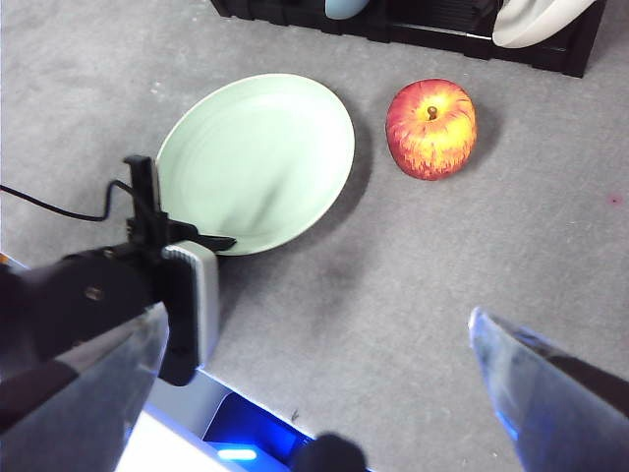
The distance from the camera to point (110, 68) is 56.6 cm.
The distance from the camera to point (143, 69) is 54.6 cm.
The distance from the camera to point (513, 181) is 36.0 cm.
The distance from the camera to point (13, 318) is 20.5 cm.
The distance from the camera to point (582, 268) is 32.3 cm.
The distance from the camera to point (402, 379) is 33.4 cm.
